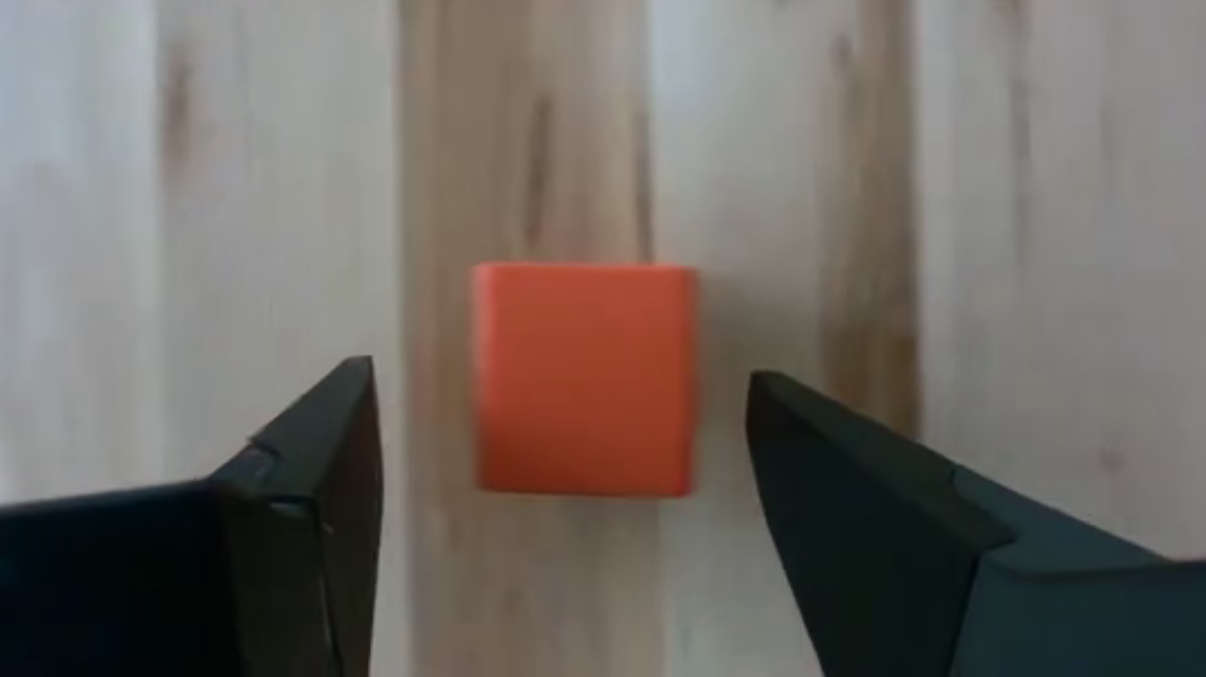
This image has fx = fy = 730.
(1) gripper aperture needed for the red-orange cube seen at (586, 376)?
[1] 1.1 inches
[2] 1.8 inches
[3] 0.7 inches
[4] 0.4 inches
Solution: 1
